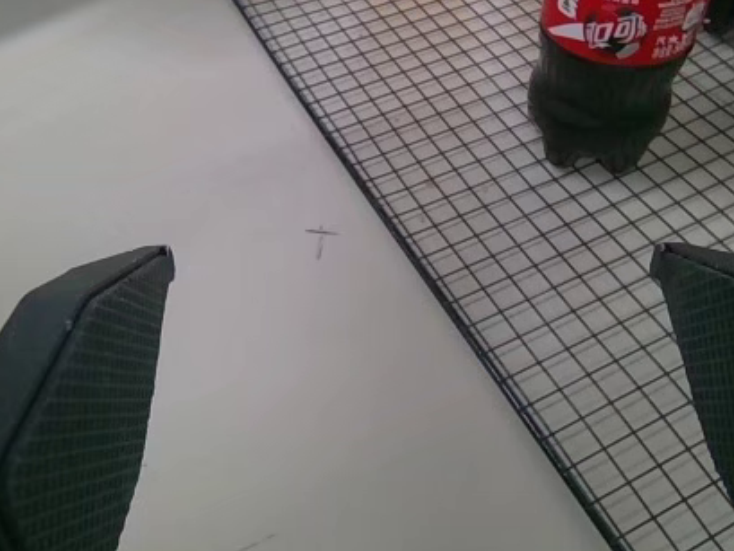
- Report the depth value at point x=463, y=29.
- 0.391m
- Report the depth value at point x=0, y=428.
- 0.061m
- Report the depth value at point x=88, y=24.
- 0.406m
